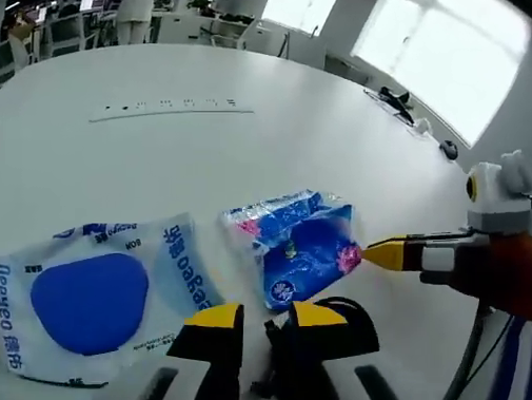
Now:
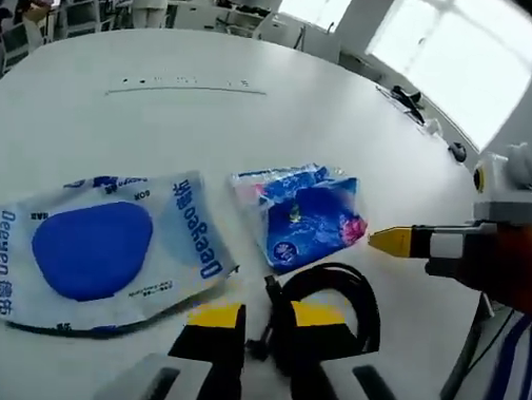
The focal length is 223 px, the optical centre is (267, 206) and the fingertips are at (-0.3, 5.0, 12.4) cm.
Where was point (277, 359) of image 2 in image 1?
[280, 395]
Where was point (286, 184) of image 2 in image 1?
[279, 217]
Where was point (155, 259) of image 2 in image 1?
[154, 312]
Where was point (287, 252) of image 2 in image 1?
[284, 292]
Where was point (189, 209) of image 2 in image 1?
[182, 259]
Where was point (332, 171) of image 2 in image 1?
[326, 197]
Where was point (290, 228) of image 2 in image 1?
[286, 266]
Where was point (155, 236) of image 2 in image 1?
[151, 289]
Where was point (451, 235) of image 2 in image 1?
[442, 249]
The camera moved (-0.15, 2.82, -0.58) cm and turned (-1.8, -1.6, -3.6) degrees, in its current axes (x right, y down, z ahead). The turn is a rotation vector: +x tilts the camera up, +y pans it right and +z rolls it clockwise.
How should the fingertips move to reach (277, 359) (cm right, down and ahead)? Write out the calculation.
Same point in image 1: (280, 395)
Lens distortion: too large to triangulate
Estimated depth ≈ 12.8 cm
Right of the camera ≈ 0.7 cm
Down from the camera ≈ 10.7 cm
From the fingertips = (right, down, depth) - fingertips = (0.7, 10.7, 12.8) - (-0.3, 5.0, 12.4) = (1.0, 5.7, 0.4) cm
Is that point where the fingertips would close? no
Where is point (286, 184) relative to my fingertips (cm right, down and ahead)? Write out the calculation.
Same point in image 1: (279, 217)
Lens distortion: small
With the camera's turn undone = (279, 217) rotated by (1.8, 1.6, 3.6) degrees = (285, 211)
Shift in y = 211 - 184 = 27 px
Pixels from centre = 211 - 206 = 5 px
Depth = (focal length · move down - pixels from centre · move ahead) / shift = (223 · 2.82 - 5 · (-0.58)) / 27 = (628.86 - (-2.9)) / 27 = 631.76 / 27 = 23.4 cm
Right of the camera = (x - centre x) · depth / focal length = (286 - 267) · 23.4 / 223 = 2.0 cm
Down from the camera = (y - centre y) · depth / focal length = (184 - 206) · 23.4 / 223 = -2.3 cm
From the fingertips = (right, down, depth) - fingertips = (2.0, -2.3, 23.4) - (-0.3, 5.0, 12.4) = (2.3, -7.3, 11.0) cm
Is that point where the fingertips would close? no
